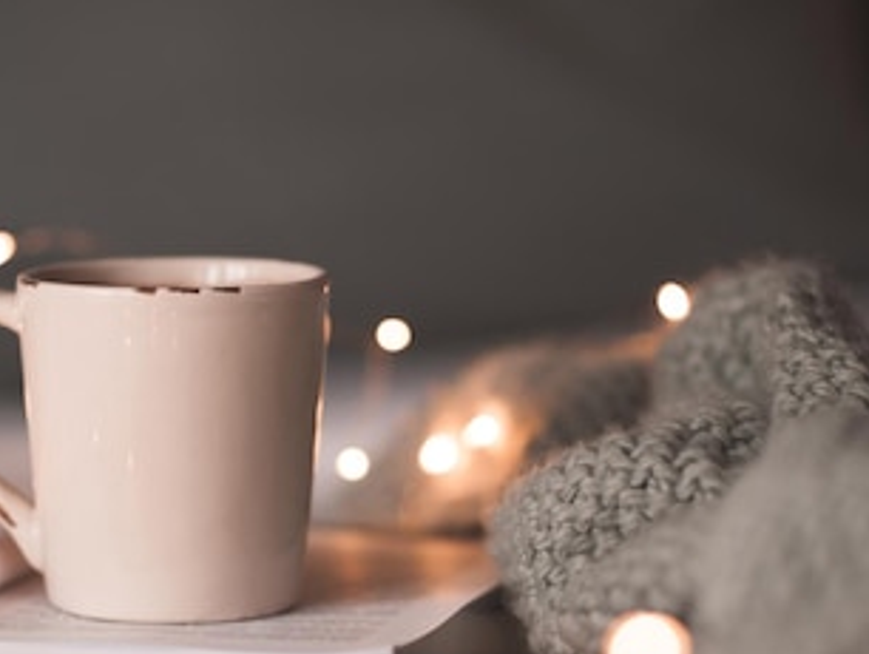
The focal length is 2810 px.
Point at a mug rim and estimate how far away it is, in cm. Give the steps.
Location: (174, 274)
Endpoints: (18, 274), (325, 274)
Apparent span = 325 - 18 = 307 px
Physical span ~ 8.7 cm
Depth = focal length * physical span / apparent span = 2810 * 8.7 / 307 = 79.6 cm
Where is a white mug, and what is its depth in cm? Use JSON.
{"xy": [149, 427], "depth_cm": 74.4}
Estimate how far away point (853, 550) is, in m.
0.626
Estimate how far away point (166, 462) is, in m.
0.748
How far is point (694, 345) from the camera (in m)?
0.823
